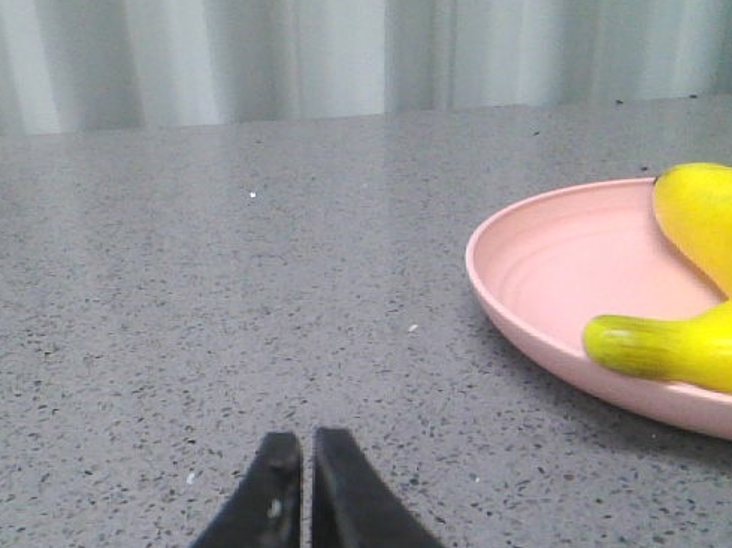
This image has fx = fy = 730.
How much should the hand move in the plane perpendicular to the gripper's axis to point right at the banana seen at x=716, y=211? Answer in cm. Right: 16.9 cm / up: 0.4 cm.
How far off is the plate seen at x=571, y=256 from the hand's fingertips? Answer in cm. 27.2 cm.
Given the gripper's current pointing direction, how far ahead of the fingertips is the banana seen at x=716, y=211? Answer in cm. 19.3 cm.
